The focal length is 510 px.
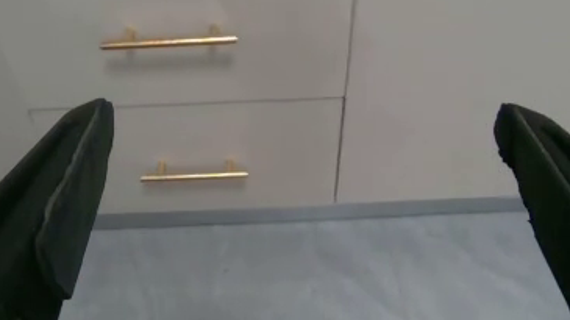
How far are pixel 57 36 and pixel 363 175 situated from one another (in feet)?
1.49

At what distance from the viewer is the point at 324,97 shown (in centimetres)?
63.8

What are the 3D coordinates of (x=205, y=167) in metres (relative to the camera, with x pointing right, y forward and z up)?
(-0.113, 0.722, -0.010)

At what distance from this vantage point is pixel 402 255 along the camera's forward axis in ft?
2.54

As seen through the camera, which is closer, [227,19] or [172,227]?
[227,19]

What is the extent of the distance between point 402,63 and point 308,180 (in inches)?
9.35

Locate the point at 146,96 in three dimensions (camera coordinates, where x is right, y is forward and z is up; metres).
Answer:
(-0.169, 0.612, 0.078)

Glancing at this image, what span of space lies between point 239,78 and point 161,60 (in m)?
0.09

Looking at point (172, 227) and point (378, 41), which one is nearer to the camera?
point (378, 41)

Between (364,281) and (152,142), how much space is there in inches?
14.27

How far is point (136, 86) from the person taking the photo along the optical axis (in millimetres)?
601

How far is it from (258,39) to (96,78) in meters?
0.20

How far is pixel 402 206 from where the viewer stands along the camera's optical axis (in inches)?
32.21

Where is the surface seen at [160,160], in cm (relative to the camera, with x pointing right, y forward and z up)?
(-17.2, 69.9, 0.1)

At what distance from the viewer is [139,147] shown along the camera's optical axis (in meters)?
0.68

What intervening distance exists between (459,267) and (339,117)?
297mm

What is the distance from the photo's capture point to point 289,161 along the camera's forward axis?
723 mm

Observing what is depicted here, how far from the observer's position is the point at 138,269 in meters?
0.76

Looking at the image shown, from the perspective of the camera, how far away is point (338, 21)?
55.3 cm

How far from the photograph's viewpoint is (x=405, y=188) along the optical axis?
0.80 meters
